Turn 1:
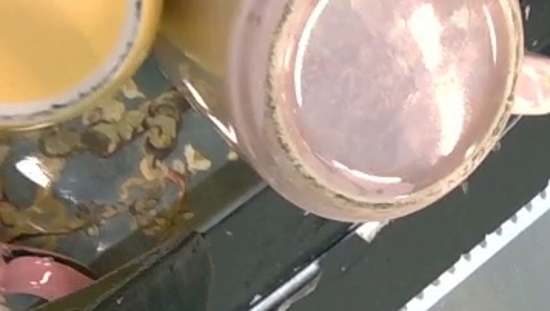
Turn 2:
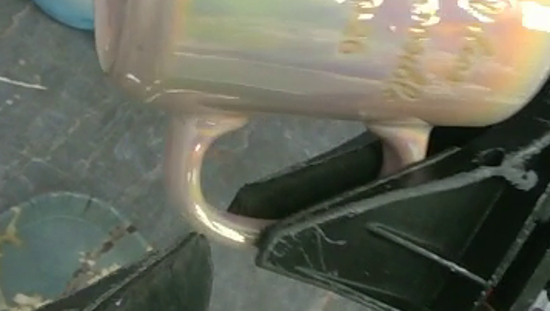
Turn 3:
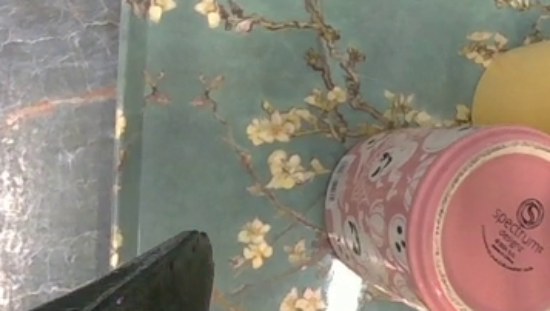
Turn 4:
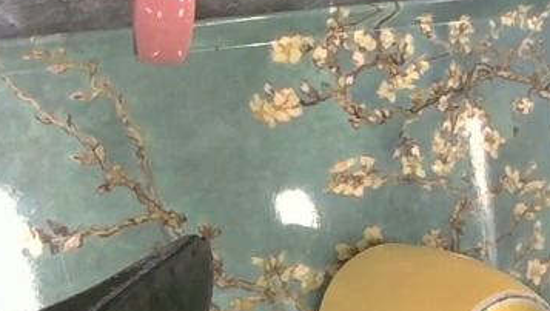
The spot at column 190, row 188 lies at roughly 0.33 m from the camera.
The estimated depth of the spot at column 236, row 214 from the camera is 0.33 m.
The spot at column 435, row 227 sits 0.36 m from the camera.
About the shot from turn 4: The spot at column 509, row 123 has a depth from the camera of 0.37 m.
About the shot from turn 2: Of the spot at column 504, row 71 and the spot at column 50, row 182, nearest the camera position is the spot at column 504, row 71.
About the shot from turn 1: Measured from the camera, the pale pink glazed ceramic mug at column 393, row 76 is 0.16 m away.
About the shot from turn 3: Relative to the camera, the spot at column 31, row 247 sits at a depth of 0.33 m.
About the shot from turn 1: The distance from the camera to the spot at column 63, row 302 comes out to 0.11 m.
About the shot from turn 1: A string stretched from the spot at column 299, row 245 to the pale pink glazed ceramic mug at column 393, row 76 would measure 0.15 m.
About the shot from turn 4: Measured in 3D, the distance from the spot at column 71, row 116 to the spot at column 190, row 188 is 0.06 m.
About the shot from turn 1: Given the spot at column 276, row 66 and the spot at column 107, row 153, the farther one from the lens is the spot at column 107, row 153.
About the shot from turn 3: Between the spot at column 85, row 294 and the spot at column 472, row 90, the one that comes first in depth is the spot at column 85, row 294.
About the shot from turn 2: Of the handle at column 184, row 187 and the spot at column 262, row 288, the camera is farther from the spot at column 262, row 288.
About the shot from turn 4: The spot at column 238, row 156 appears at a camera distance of 0.33 m.
